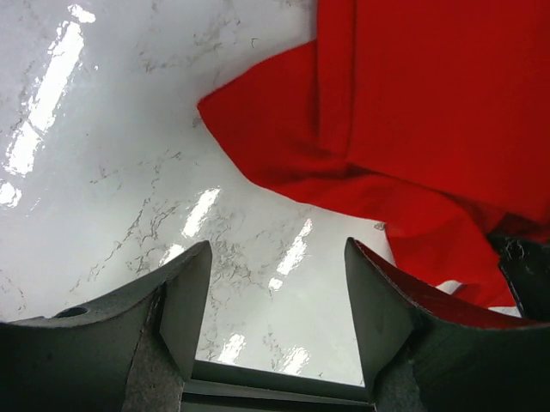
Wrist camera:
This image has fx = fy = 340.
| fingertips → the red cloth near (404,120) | 9.8 cm |
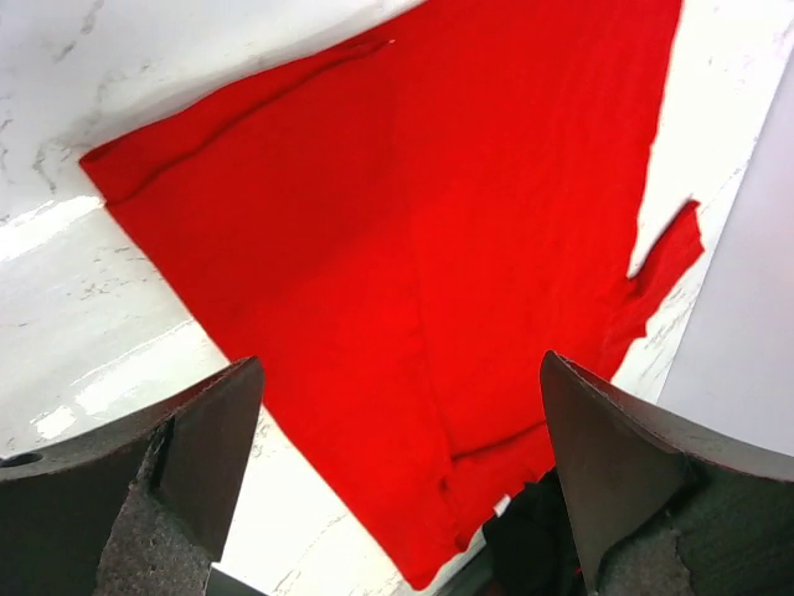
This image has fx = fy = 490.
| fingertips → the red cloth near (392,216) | 13.1 cm |
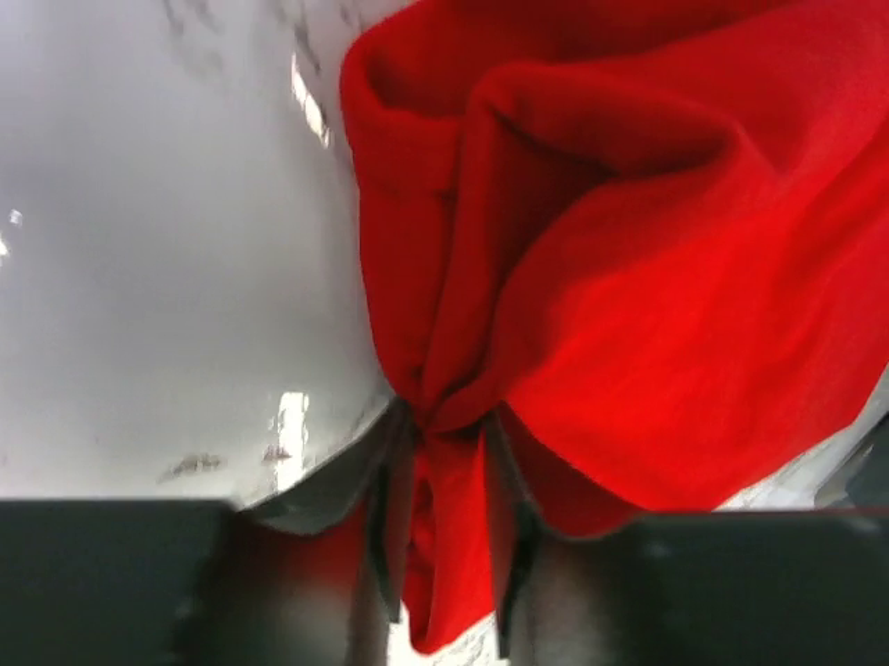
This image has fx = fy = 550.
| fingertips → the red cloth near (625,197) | 7.1 cm |
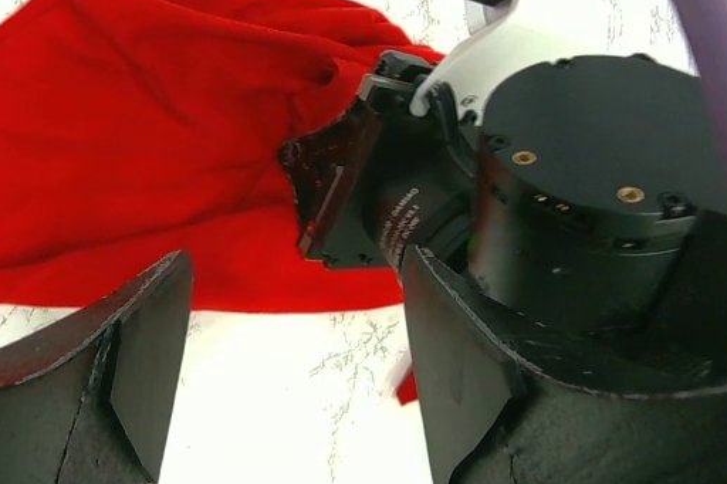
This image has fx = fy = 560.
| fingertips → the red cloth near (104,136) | 16.8 cm |
